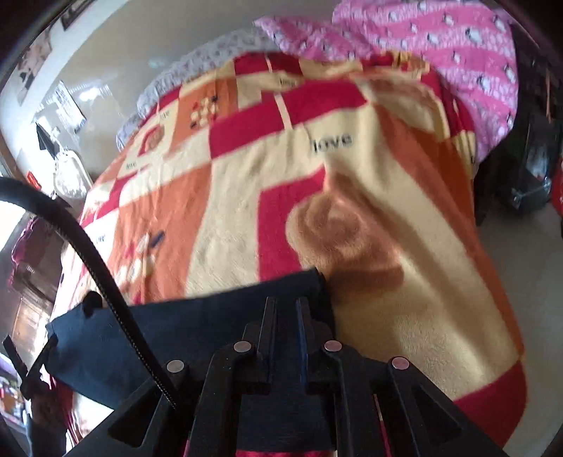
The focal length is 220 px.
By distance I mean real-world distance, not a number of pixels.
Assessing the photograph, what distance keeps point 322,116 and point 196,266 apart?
0.26 metres

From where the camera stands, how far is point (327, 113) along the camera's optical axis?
260mm

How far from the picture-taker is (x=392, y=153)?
0.684ft

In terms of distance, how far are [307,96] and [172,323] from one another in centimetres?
34.4

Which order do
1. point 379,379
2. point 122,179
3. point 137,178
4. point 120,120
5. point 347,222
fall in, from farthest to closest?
point 120,120 > point 122,179 > point 137,178 > point 347,222 > point 379,379

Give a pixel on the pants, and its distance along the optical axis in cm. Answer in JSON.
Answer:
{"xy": [197, 327], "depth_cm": 14.4}

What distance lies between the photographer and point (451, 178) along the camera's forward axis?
26.0 cm

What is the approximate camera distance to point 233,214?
24.4 centimetres

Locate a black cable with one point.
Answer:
(88, 253)

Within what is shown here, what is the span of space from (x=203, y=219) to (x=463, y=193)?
0.41m

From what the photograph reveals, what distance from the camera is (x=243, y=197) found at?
258 mm

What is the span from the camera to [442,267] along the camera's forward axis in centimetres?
12.0

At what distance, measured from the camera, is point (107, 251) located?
0.33 m

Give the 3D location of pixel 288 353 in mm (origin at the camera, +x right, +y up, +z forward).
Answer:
(3, -59, 115)

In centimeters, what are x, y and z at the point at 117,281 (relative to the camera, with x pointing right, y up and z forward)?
(-25.6, -4.8, 26.3)

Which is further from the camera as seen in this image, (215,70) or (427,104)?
(215,70)

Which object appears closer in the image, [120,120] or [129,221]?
[129,221]

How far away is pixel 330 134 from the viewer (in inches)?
9.84

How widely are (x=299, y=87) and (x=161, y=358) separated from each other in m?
0.40
